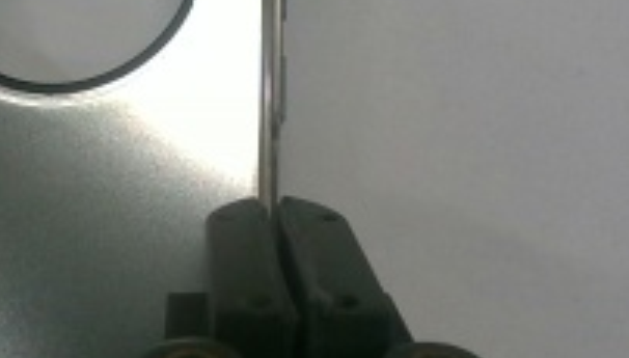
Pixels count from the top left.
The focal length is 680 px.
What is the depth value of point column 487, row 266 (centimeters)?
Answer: ~12.7 cm
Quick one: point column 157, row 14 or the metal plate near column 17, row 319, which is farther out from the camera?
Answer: point column 157, row 14
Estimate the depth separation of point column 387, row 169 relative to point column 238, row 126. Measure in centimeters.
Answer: ~2.2 cm
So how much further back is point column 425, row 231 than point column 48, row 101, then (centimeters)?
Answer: ~2.2 cm
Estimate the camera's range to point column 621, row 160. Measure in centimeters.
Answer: ~13.3 cm
